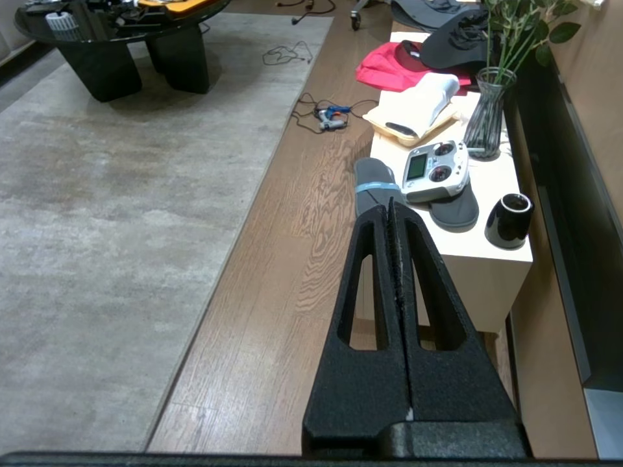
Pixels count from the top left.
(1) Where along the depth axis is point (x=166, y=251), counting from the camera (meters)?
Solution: ~1.46 m
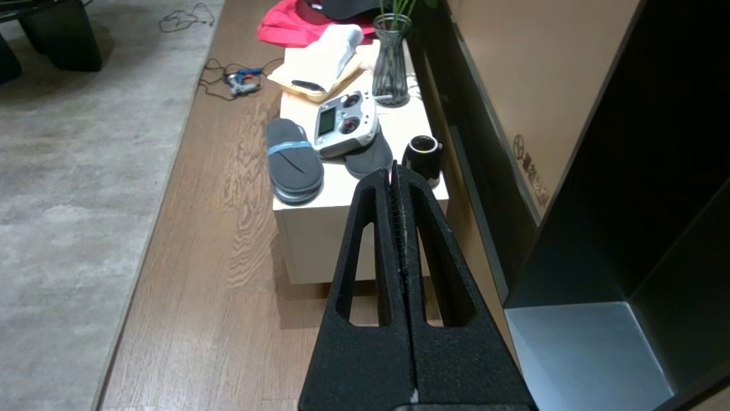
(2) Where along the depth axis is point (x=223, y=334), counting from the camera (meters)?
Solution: ~1.18 m
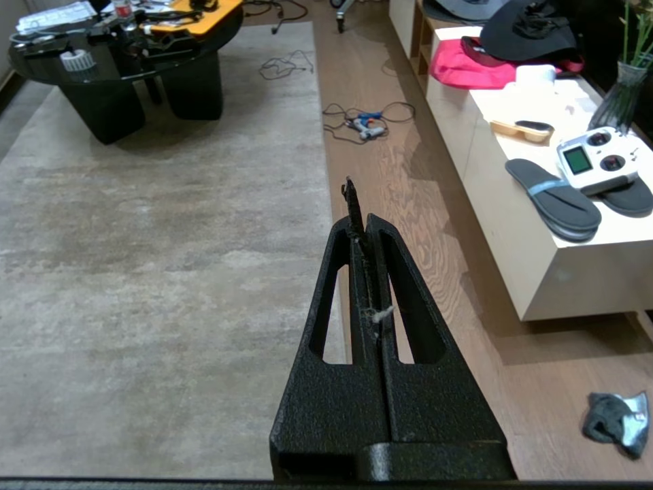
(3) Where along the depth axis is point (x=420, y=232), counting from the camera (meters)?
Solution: ~1.52 m
